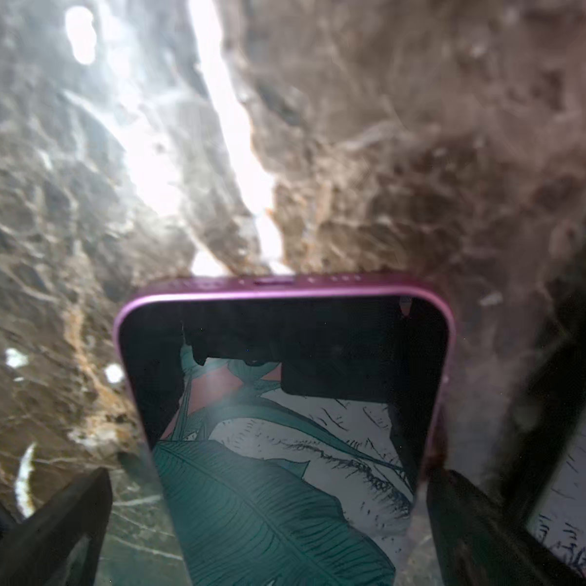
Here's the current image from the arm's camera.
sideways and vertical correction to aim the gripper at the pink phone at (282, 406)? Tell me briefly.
0.004 m right and 0.030 m up, then it's aligned.
